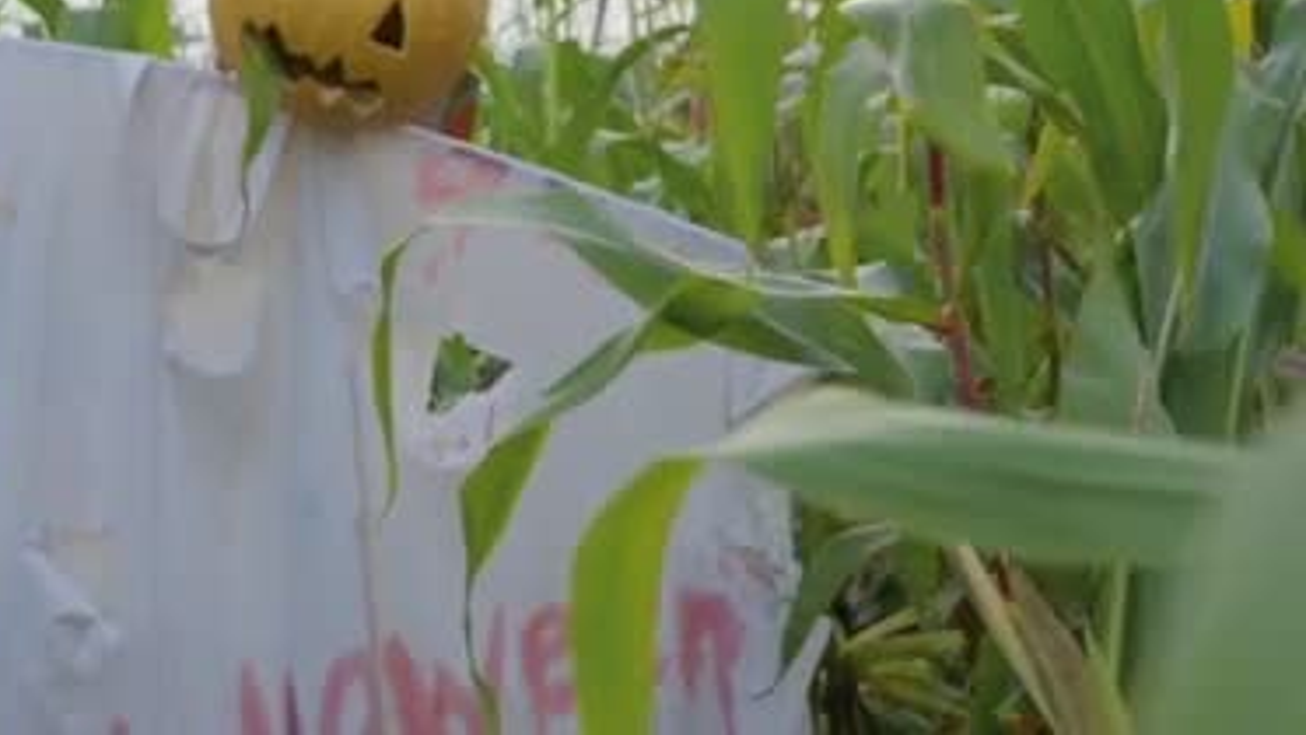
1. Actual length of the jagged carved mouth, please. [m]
~0.12 m
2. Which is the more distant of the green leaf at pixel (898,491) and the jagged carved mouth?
The jagged carved mouth
